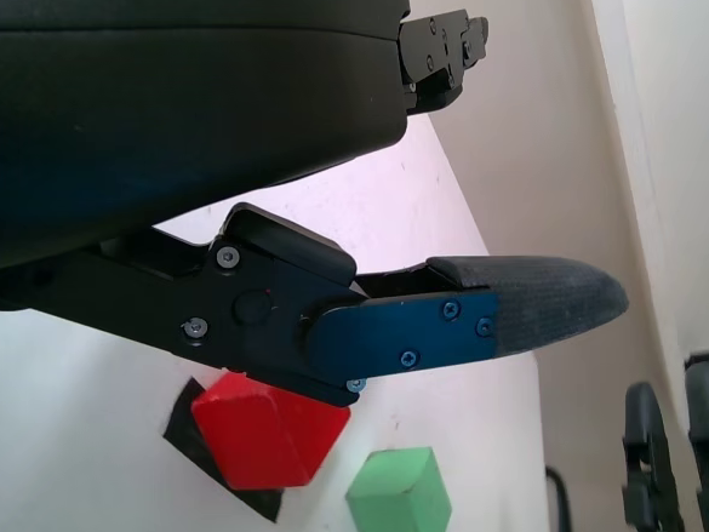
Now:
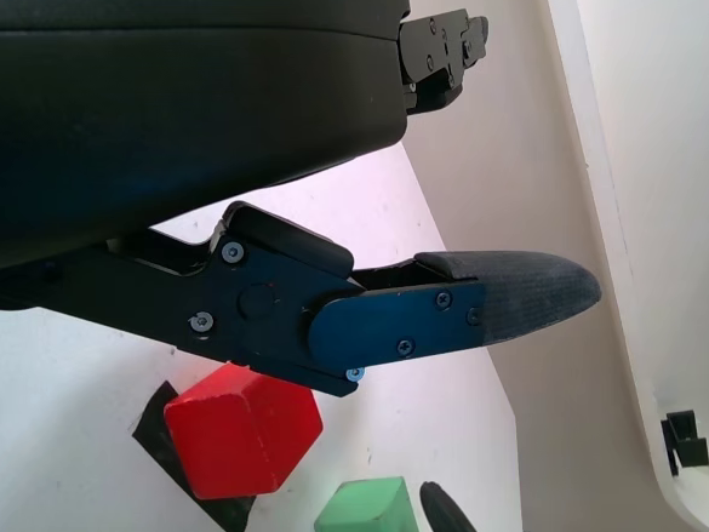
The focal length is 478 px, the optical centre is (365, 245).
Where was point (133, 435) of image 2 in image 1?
[164, 436]
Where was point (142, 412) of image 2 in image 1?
[171, 411]
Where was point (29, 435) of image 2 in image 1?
[63, 450]
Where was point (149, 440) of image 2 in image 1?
[179, 438]
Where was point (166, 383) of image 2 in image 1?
[192, 380]
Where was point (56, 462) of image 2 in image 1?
[92, 471]
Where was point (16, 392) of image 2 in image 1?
[45, 410]
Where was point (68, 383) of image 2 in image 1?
[95, 395]
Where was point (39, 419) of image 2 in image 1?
[71, 434]
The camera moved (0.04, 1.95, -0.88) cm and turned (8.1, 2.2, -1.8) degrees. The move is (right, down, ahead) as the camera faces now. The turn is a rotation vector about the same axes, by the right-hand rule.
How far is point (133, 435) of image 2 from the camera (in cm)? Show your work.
Match in image 1: (164, 436)
Lens distortion: small
Corrected for the turn = (164, 436) rotated by (-8.1, -2.2, 1.8) degrees = (119, 517)
Parallax in y = 517 − 435 = 82 px
Pixels from centre = 517 − 245 = 272 px
Depth = (focal length × move down − pixels from centre × move ahead) / parallax = (478 × 1.95 − 272 × (-0.88)) / 82 = (932.1 − (-239.36)) / 82 = 1171.46 / 82 = 14.3 cm
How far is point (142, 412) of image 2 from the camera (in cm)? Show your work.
Match in image 1: (171, 411)
Lens distortion: small
Corrected for the turn = (171, 411) rotated by (-8.1, -2.2, 1.8) degrees = (130, 488)
Parallax in y = 488 − 412 = 76 px
Pixels from centre = 488 − 245 = 243 px
Depth = (focal length × move down − pixels from centre × move ahead) / parallax = (478 × 1.95 − 243 × (-0.88)) / 76 = (932.1 − (-213.84)) / 76 = 1145.94 / 76 = 15.1 cm
